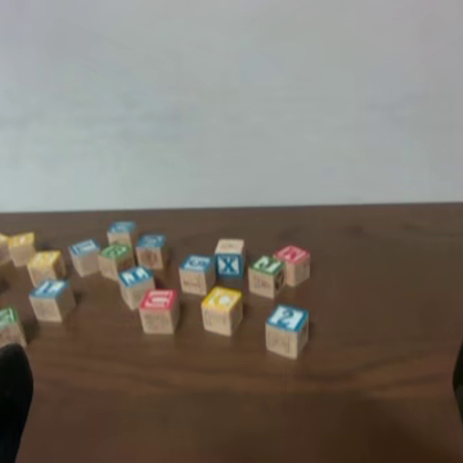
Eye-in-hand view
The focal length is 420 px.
Suppose a light puff of air blows the green block at (3, 317) slightly toward the camera's right. Do the green block at (3, 317) and the yellow block at (223, 297) end up closer together or further apart?
Closer together.
If the yellow block at (223, 297) were pushed toward the left edge of the photo, would it get horizontally farther from the green block at (3, 317)?
No.
